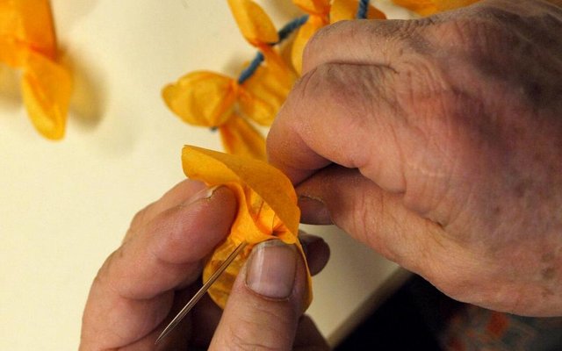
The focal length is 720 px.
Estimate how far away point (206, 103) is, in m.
0.236
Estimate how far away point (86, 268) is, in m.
0.269
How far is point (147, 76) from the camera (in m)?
0.244
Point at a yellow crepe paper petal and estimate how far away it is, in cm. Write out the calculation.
Pixel: (252, 212)
Edge pixels: (229, 154), (306, 305)
Size in pixels = sqrt((306 - 229)^2 + (305 - 154)^2) = 169 px
Actual size: about 4.2 cm
Distance from the camera = focal length * actual size / size in pixels = 720 * 4.2 / 169 = 17.9 cm
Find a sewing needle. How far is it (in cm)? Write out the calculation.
Pixel: (200, 292)
Edge pixels: (154, 344), (245, 241)
Size in pixels = sqrt((245 - 154)^2 + (344 - 241)^2) = 137 px
Actual size: about 3.5 cm
Distance from the camera = focal length * actual size / size in pixels = 720 * 3.5 / 137 = 18.4 cm
